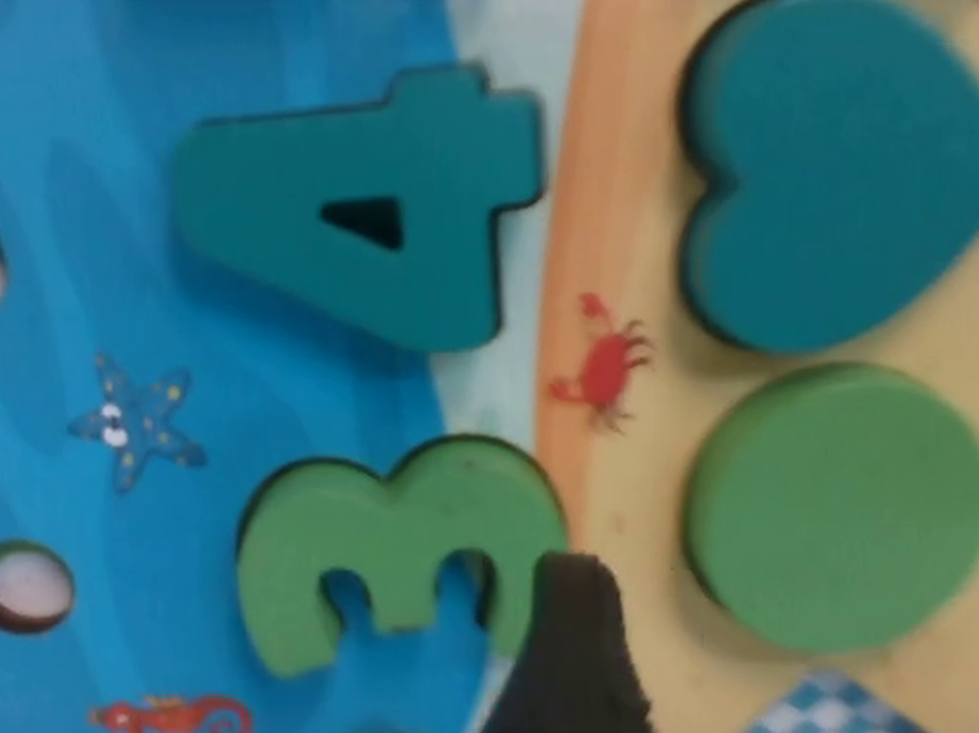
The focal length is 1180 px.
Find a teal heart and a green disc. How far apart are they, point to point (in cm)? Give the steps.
Teal heart: at (855, 152), depth ≈ 12.5 cm
Green disc: at (838, 501), depth ≈ 14.0 cm
Gap across the image ≈ 3.8 cm
Depth gap = 14.0 − 12.5 = 1.5 cm
Straight-line distance = √(gap across the image² + depth gap²) = √(3.8² + 1.5²) = 4.1 cm
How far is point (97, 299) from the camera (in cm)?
13.5
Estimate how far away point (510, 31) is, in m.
0.126
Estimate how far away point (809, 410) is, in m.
0.136
